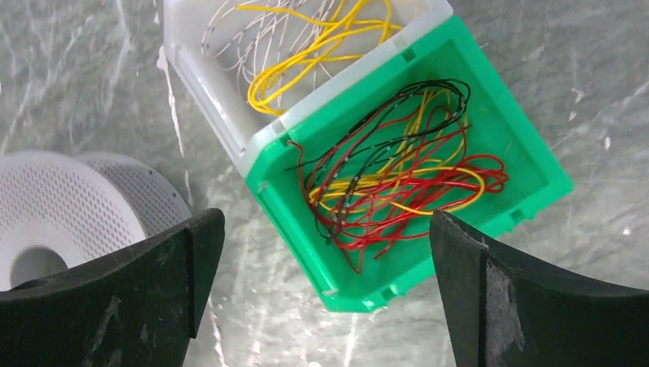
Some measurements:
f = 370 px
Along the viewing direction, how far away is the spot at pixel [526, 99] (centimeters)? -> 27.4
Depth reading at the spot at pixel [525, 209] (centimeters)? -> 20.8
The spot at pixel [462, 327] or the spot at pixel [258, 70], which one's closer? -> spot at pixel [462, 327]
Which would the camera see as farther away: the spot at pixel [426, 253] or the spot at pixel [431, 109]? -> spot at pixel [431, 109]
